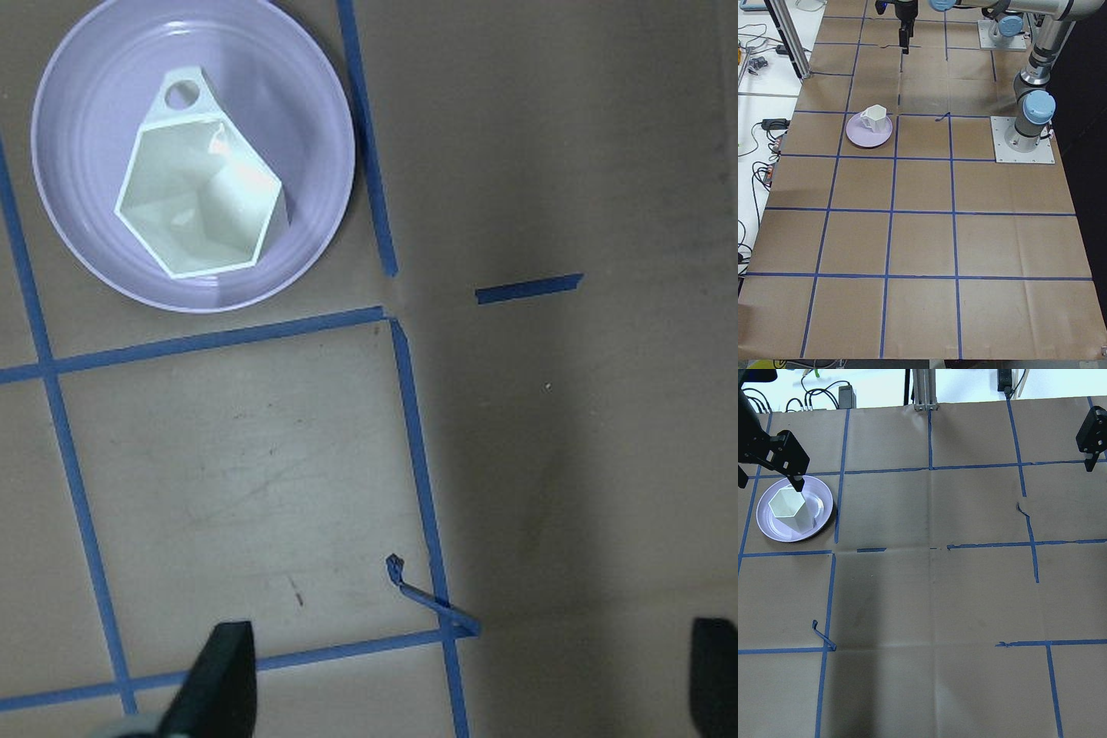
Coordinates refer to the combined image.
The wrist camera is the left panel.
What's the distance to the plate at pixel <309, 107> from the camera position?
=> 45.7 centimeters
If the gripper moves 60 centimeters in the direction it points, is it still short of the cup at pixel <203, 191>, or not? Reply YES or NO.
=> NO
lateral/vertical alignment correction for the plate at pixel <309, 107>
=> Left: 8.4 centimeters; up: 19.5 centimeters
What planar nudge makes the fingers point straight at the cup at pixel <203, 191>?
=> Left: 14.5 centimeters; up: 13.8 centimeters
